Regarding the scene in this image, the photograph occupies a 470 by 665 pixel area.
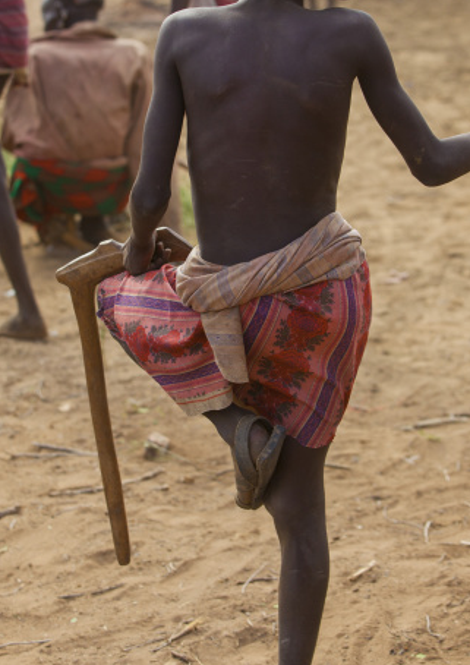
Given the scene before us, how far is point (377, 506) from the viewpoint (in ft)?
10.5

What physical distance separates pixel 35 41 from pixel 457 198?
2.45m

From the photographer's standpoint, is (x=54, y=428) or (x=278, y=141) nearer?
(x=278, y=141)

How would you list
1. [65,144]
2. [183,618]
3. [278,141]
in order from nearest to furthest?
[278,141]
[183,618]
[65,144]

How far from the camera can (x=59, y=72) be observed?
487cm

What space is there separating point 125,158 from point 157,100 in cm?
307

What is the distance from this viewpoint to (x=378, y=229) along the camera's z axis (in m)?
5.59

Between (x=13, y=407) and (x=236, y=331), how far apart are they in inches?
78.7

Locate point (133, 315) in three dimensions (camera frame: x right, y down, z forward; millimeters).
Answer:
(-195, -33, 2121)

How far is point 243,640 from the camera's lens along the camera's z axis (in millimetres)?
2628

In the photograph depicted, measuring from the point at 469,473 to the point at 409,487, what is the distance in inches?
8.0

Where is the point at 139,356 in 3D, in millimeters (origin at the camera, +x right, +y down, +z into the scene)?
(-184, 46, 2125)

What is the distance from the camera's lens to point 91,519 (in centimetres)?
316

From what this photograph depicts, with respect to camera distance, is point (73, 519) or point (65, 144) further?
point (65, 144)

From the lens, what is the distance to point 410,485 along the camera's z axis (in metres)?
3.31

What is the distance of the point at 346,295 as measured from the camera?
2.01 metres

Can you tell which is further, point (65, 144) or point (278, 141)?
point (65, 144)

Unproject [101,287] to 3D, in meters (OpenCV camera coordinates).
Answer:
(-0.27, -0.09, 2.25)

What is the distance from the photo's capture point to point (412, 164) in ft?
6.53

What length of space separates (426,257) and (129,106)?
1565 millimetres

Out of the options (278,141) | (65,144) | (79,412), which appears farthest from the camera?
(65,144)

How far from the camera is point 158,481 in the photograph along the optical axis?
11.1 feet

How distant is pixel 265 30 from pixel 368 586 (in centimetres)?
151
